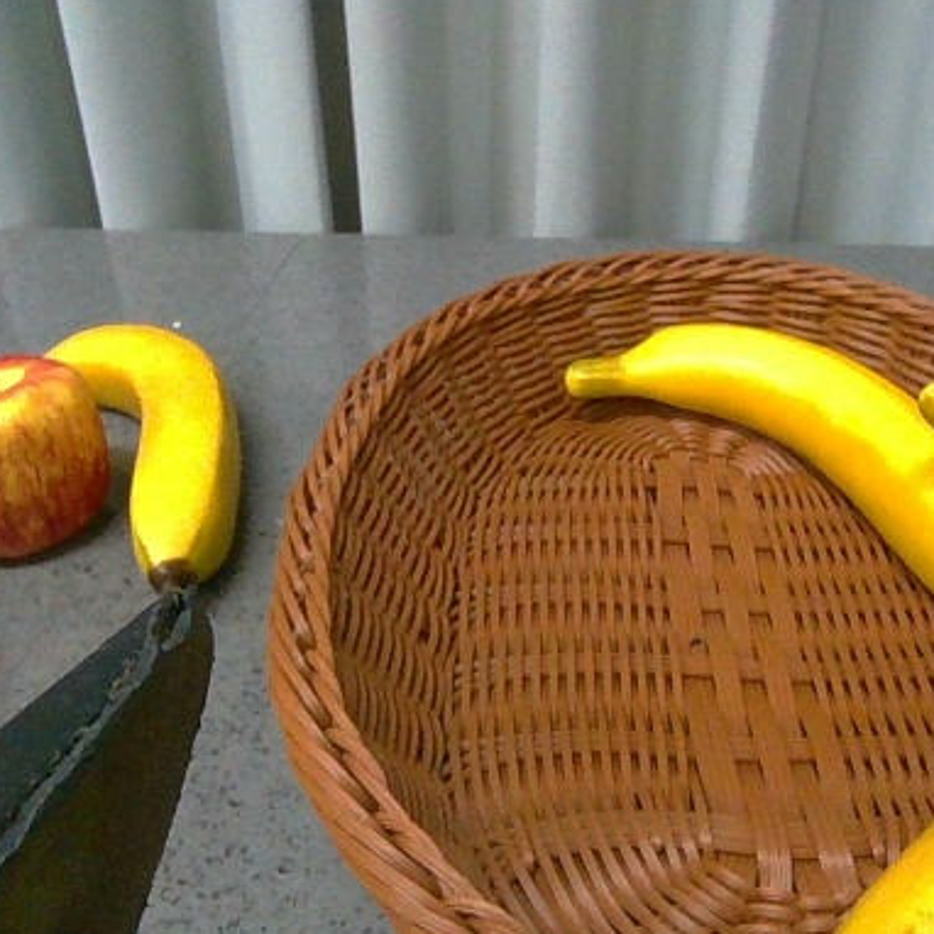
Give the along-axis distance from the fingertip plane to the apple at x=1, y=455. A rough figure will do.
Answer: 198 mm
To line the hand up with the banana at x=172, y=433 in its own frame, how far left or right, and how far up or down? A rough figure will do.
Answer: 129 mm to the left, 126 mm down
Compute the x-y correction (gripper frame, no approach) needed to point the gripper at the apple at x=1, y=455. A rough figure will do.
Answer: 177 mm to the left, 115 mm down
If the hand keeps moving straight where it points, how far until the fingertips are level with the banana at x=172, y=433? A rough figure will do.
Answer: 229 mm
